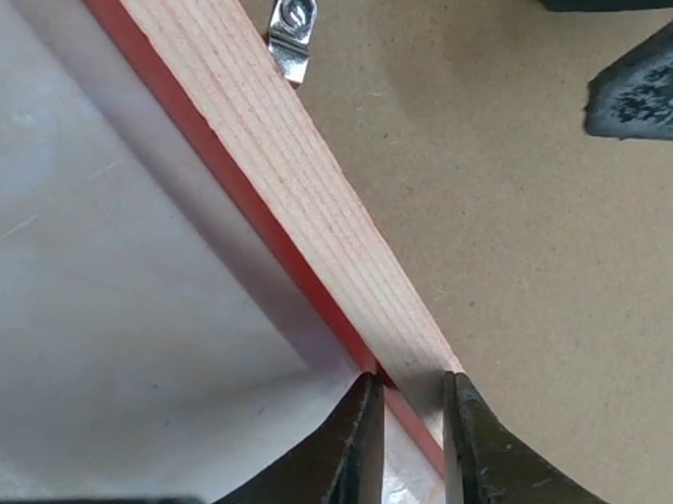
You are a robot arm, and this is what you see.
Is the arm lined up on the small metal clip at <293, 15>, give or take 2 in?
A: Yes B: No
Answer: B
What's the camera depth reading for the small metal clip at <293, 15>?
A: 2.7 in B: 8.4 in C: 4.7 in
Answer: C
